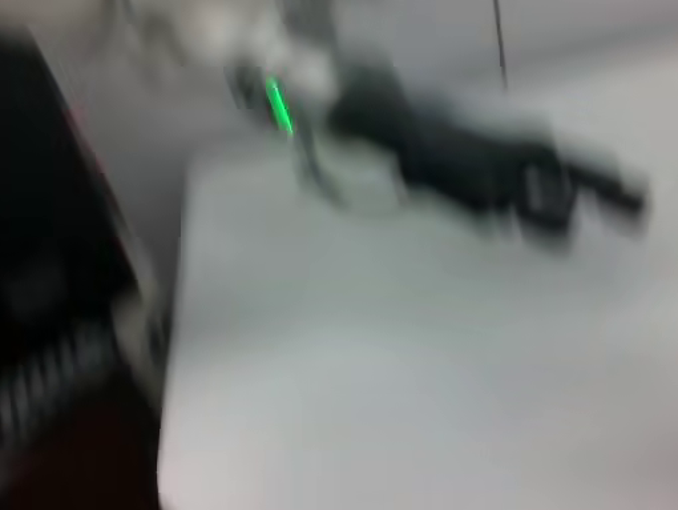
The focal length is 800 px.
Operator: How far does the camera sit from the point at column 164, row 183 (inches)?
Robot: 33.9
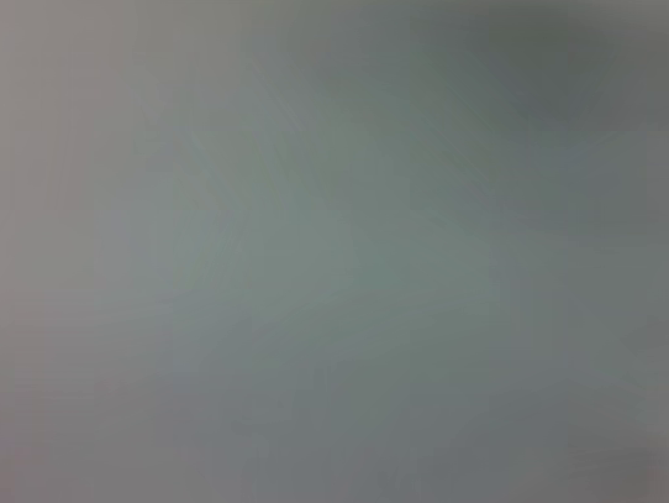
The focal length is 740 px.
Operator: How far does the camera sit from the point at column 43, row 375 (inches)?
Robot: 8.3
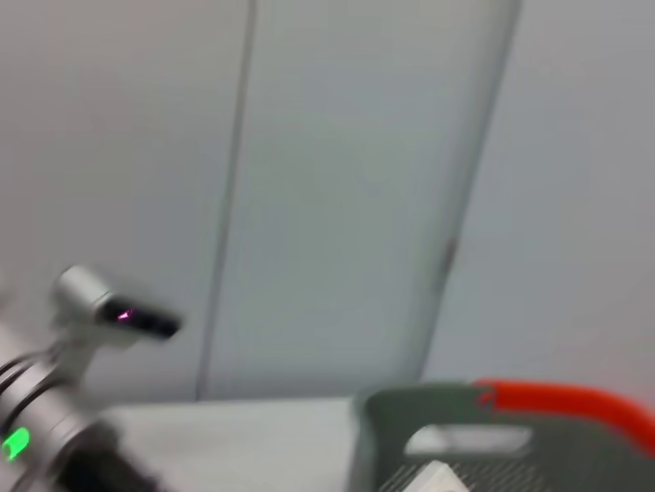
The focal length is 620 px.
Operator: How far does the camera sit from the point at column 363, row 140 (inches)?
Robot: 29.1
